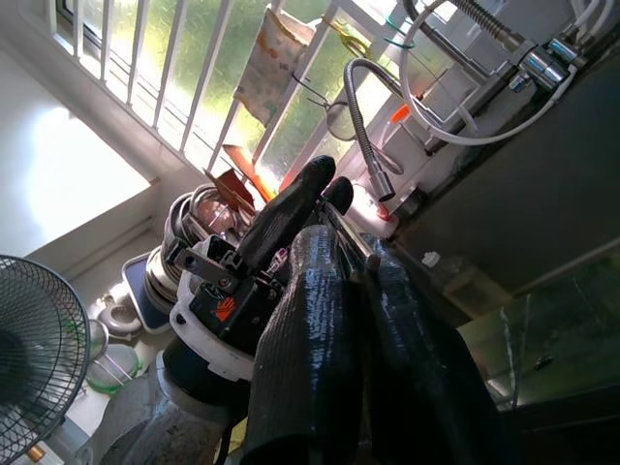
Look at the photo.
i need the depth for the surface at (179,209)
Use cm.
99.6
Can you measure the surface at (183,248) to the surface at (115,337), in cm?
119.2
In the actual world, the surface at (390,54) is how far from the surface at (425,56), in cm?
5.8
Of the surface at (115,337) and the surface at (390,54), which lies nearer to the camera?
surface at (390,54)
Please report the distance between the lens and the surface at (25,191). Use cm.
105.4
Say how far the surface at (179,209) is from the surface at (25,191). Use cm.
45.4
